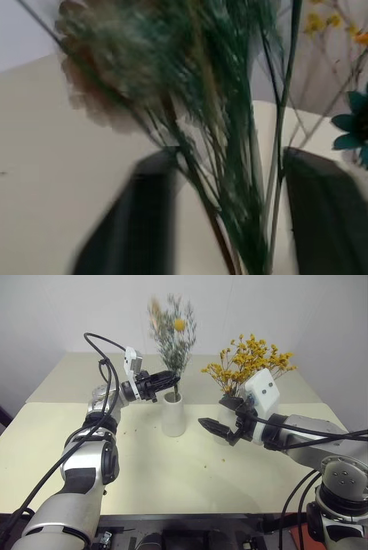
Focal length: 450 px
How far apart, point to point, are the surface at <9, 169> and the surface at <308, 176> in inches?
Answer: 17
How far apart, point to point, are the surface at <255, 225> and the surface at <361, 40> in inches?
Answer: 7
How far apart, point to point, are the surface at <183, 92> and the surface at <17, 170> in inches?
Answer: 16
From the camera, how far is the surface at <17, 170> in inches?
Answer: 18
What is the distance between the camera and the surface at <245, 32> in inches?
Answer: 3
